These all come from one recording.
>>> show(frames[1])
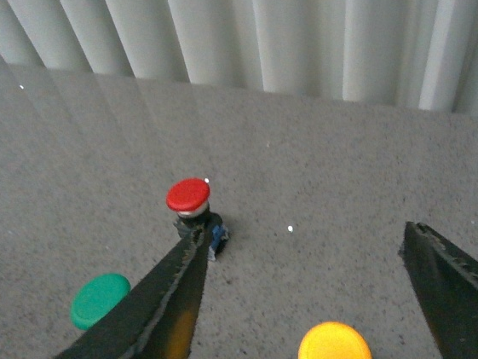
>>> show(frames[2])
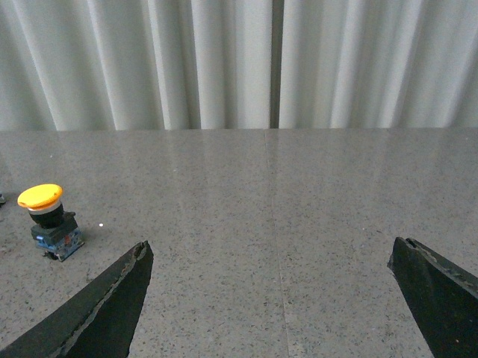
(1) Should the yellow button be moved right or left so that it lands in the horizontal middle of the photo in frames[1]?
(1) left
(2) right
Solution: (1)
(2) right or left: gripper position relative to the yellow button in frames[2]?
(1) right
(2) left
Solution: (1)
